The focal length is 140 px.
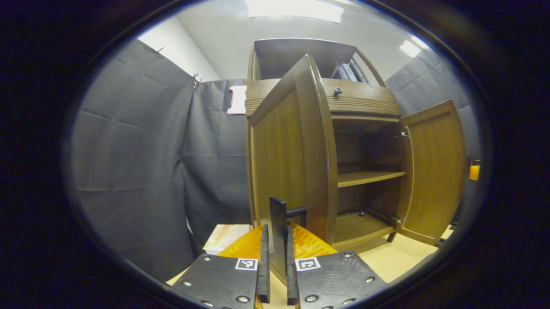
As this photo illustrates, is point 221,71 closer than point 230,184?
No

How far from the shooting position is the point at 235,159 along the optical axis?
1.036 m

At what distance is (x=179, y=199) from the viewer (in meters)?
0.765

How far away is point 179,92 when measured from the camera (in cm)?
86.2

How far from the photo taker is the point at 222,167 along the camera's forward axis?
3.273ft

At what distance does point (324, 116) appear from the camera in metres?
0.129

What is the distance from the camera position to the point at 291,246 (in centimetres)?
8.2

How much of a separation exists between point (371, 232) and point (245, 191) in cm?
89.7

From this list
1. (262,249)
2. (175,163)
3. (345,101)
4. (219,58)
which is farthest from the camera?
(219,58)

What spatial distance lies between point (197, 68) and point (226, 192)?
2044mm

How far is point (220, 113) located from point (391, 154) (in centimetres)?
125.6

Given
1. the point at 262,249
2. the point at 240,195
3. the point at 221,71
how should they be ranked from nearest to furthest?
1. the point at 262,249
2. the point at 240,195
3. the point at 221,71

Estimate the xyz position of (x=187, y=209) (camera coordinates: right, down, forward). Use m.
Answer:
(-0.682, 0.470, 0.849)

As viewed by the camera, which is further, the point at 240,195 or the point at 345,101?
the point at 240,195

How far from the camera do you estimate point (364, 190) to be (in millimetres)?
734

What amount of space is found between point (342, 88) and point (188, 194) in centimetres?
119.2

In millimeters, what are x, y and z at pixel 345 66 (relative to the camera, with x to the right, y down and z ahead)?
(434, -629, 578)

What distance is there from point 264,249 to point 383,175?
0.538m

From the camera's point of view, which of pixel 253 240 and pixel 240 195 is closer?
pixel 253 240

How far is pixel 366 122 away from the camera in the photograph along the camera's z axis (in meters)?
0.440

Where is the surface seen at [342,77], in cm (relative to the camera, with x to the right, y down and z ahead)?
(39.3, -52.7, 59.9)

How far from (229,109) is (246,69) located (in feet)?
5.840

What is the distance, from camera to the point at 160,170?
658 mm
